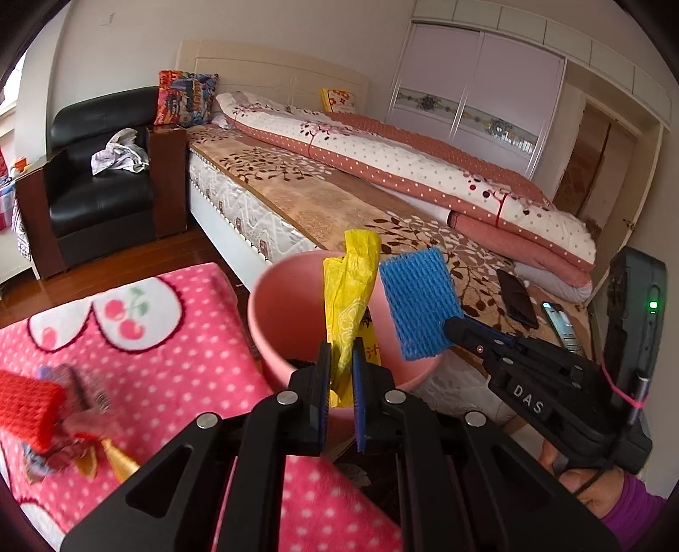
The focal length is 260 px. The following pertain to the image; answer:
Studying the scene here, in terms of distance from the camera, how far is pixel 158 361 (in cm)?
20.3

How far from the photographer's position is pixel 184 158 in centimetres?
93.9

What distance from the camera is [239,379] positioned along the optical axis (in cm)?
21.2

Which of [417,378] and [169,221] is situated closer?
[417,378]

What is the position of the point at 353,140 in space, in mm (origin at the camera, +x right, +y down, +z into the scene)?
(37, -410, 690)

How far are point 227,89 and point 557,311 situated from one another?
1944 mm

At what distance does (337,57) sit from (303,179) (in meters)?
1.957

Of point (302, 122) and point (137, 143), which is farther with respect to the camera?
point (137, 143)

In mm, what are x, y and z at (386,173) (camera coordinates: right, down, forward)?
(117, -273, 623)

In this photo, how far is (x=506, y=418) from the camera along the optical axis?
33.3 cm

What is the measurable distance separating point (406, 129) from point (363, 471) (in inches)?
118.45

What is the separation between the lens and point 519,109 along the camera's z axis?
1.595 metres

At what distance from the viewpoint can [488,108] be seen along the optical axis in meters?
1.803

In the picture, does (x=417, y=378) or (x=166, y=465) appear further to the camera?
(x=417, y=378)

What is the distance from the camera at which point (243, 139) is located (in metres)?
0.954

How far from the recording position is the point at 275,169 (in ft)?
2.234

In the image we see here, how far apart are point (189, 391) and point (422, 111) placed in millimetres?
3021

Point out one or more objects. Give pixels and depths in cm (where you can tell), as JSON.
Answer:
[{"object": "red foam net", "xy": [26, 408]}, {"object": "black armchair", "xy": [98, 187]}, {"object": "pink blanket", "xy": [170, 340], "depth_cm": 22.4}, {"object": "pink bin", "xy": [276, 314], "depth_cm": 31.8}, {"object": "yellow plastic wrapper", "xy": [350, 289], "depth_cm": 12.5}]
